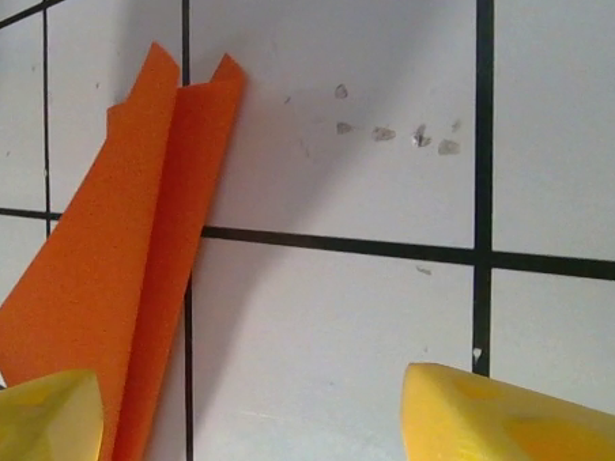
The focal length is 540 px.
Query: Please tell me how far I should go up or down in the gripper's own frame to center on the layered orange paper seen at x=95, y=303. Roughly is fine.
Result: 5 cm down
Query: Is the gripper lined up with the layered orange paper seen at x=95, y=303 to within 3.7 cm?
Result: no
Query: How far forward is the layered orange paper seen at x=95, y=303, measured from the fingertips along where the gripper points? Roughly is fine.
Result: 9 cm
